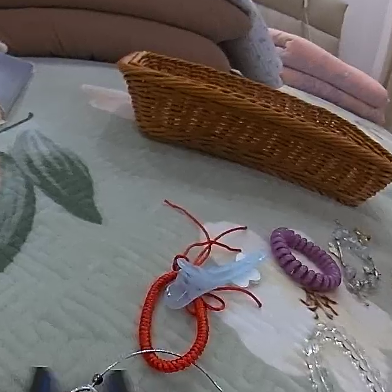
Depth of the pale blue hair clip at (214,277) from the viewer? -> 16.8 centimetres.
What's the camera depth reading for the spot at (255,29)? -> 80.5 centimetres.
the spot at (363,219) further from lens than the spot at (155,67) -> No.
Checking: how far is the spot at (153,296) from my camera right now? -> 15.1 centimetres.
